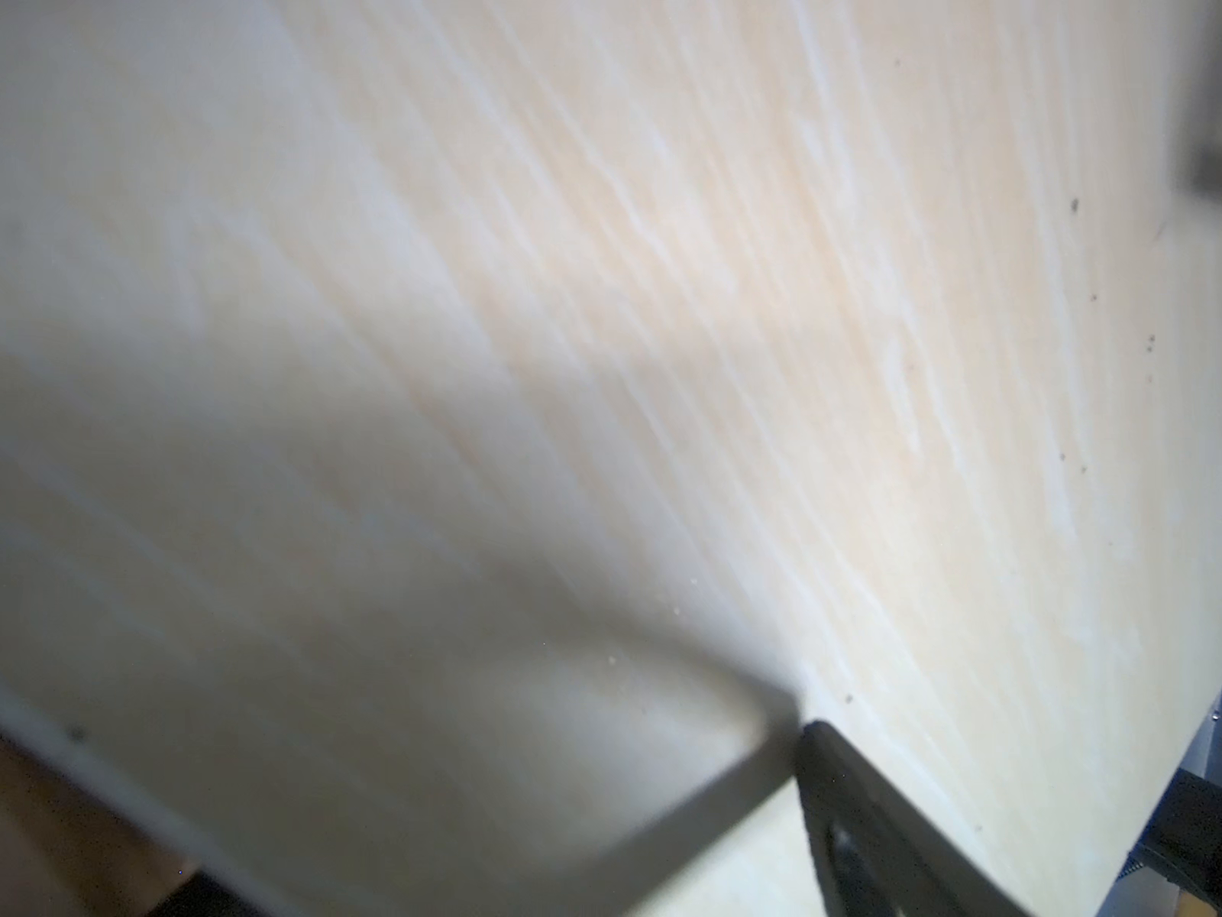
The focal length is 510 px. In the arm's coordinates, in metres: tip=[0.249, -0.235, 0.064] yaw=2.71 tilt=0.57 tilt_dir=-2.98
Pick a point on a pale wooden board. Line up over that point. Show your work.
Pale wooden board: pixel (440, 367)
Spot straight below the gripper: (580, 748)
Offset right in the picture ≈ -0.027 m
Offset up in the picture ≈ 0.066 m
Picture right, in the arm's axes = (cos(yaw), sin(yaw)) = (cos(2.71), sin(2.71)) = (-0.908, 0.418)
Picture up, in the arm's axes = (-sin(yaw), cos(yaw)) = (-0.418, -0.908)
Move = offset right · picture right + offset up · picture up = -0.027 · (-0.908, 0.418) + 0.066 · (-0.418, -0.908) = (-0.003, -0.071) m
Target = tip + move = (0.249, -0.235) + (-0.003, -0.071) = (0.246, -0.306) m
Length of the move = √((-0.003)² + (-0.071)²) = 0.071 m
Lined up before moving (within 0.02 m)? 0.071 ≥ 0.02, so no
